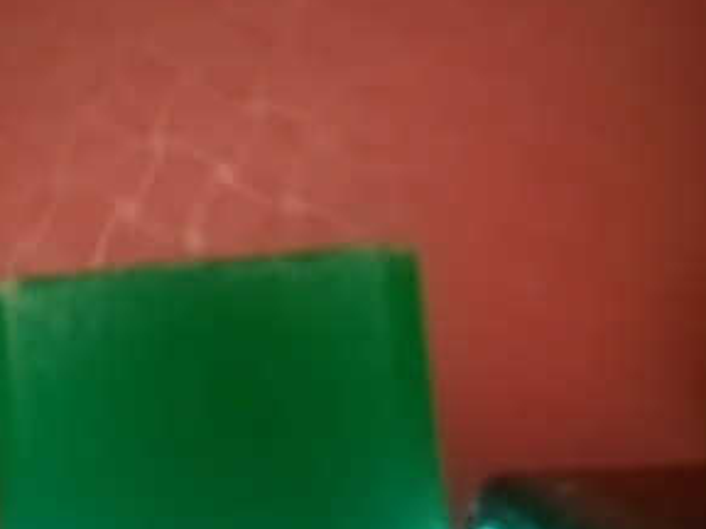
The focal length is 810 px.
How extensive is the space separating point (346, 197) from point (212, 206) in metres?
0.017

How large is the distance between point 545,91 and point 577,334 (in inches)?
1.20

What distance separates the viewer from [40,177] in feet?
0.314

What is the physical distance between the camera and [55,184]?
0.314 feet

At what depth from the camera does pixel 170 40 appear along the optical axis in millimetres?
99

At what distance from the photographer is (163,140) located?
98 millimetres

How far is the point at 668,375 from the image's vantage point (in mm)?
105

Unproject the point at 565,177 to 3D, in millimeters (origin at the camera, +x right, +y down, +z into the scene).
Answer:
(26, -11, 105)

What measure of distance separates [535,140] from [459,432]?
0.037 metres

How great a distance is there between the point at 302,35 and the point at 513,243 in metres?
0.037

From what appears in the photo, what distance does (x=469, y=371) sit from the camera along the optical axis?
0.333ft

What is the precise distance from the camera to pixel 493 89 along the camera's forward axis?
0.344 ft

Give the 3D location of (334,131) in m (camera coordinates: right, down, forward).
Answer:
(-0.002, -0.017, 0.102)

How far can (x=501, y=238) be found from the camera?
10.3cm

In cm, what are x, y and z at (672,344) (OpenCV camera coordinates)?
(4.0, 1.0, 10.5)

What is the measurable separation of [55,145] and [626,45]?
0.072 m

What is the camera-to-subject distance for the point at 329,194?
0.332 ft
